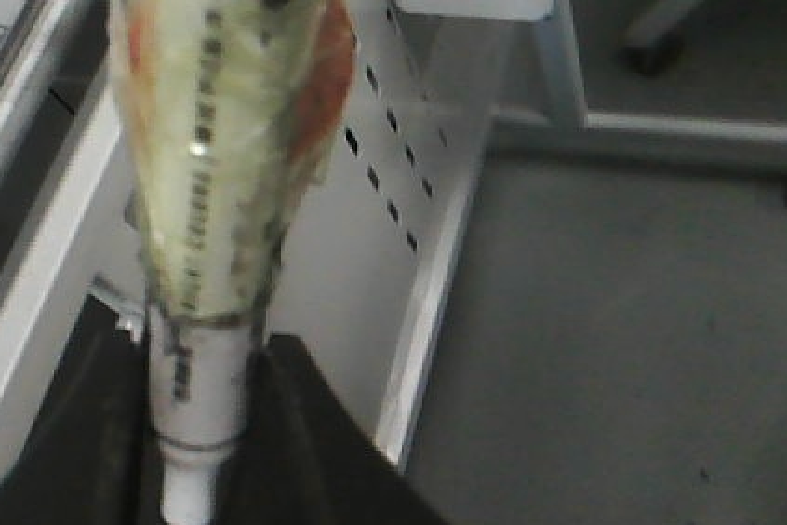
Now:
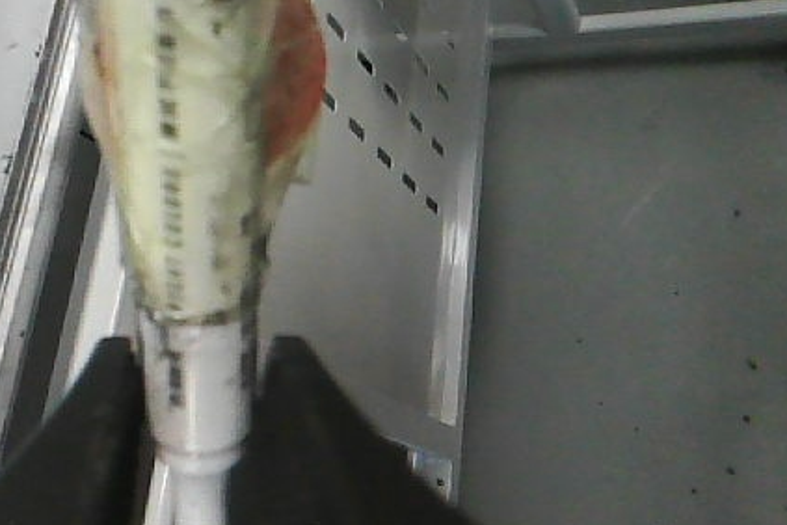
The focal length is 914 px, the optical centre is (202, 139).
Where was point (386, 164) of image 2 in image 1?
[373, 185]
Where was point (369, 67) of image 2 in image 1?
[375, 87]
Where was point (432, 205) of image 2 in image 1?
[412, 242]
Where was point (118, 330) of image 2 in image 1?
[77, 241]
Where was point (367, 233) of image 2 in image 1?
[342, 246]
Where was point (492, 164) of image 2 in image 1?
[475, 241]
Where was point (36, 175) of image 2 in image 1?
[27, 54]
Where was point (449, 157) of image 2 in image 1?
[436, 202]
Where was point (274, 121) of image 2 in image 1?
moved
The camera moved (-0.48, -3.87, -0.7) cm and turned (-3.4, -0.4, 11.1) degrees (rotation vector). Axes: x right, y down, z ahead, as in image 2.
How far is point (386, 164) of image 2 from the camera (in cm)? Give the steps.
Match in image 1: (373, 185)
Lens distortion: small
Without the rotation = (373, 185) rotated by (3.4, 0.4, -11.1) degrees = (380, 97)
Disparity in y = 97 − 164 = -67 px
Pixels from centre = 97 − 139 = -42 px
Depth = (focal length × move down − pixels from centre × move ahead) ÷ disparity = (914 × (-3.87) − (-42) × (-0.7)) ÷ (-67) = (-3537.18 − 29.4) ÷ (-67) = -3566.58 ÷ (-67) = 53.2 cm
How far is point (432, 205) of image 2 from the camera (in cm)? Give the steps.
Match in image 1: (412, 242)
Lens distortion: small
Without the rotation = (412, 242) rotated by (3.4, 0.4, -11.1) degrees = (429, 145)
Disparity in y = 145 − 205 = -60 px
Pixels from centre = 145 − 139 = 6 px
Depth = (focal length × move down − pixels from centre × move ahead) ÷ disparity = (914 × (-3.87) − 6 × (-0.7)) ÷ (-60) = (-3537.18 − (-4.2)) ÷ (-60) = -3532.98 ÷ (-60) = 58.9 cm
